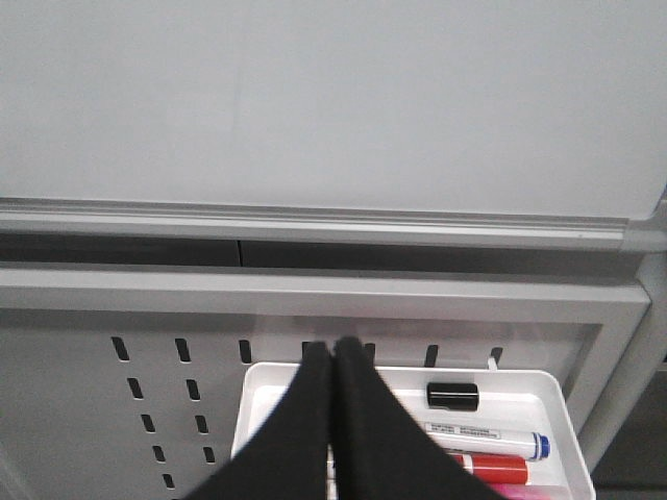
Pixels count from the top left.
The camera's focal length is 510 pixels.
distance camera the spot at (x=147, y=394)
Give it in centimetres.
Answer:
39.1 cm.
Give me the depth of the spot at (x=72, y=211). Give it in centimetres.
Answer:
30.6 cm.
From the viewpoint of this shot, is the spot at (x=573, y=475) under 10 cm away?
Answer:
No.
Say the depth of the spot at (x=425, y=223). Give it in centimetres.
Answer:
30.7 cm.
Which lies at a shorter distance from the camera: the spot at (x=576, y=86) or the spot at (x=529, y=429)?
Answer:
The spot at (x=576, y=86).
